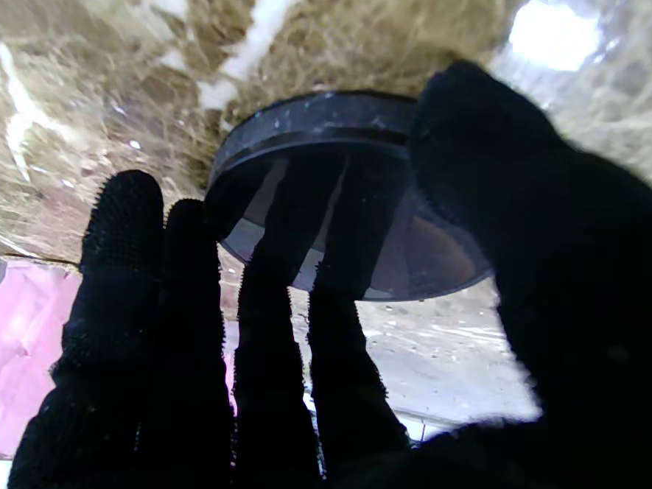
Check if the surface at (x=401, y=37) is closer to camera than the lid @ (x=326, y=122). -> yes
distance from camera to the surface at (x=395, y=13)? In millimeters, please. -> around 74 millimeters
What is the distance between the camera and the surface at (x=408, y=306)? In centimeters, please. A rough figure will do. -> around 20 centimeters
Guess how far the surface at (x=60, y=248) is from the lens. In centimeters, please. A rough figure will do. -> around 20 centimeters
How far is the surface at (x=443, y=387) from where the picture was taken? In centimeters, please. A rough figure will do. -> around 36 centimeters
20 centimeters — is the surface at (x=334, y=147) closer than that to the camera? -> yes
